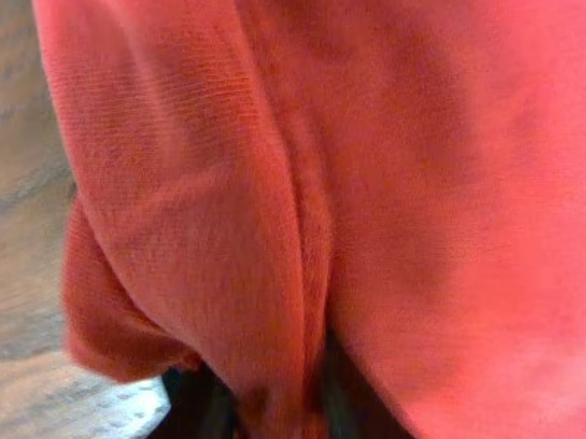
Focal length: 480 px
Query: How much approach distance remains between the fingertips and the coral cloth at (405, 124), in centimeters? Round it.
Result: Around 3 cm forward.
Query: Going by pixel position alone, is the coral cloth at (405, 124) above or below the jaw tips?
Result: The coral cloth at (405, 124) appears above the jaw tips in the camera image.
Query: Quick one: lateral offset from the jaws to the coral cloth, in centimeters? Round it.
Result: Something like 3 cm right.
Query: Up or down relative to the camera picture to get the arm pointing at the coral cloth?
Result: Up from the camera's view.
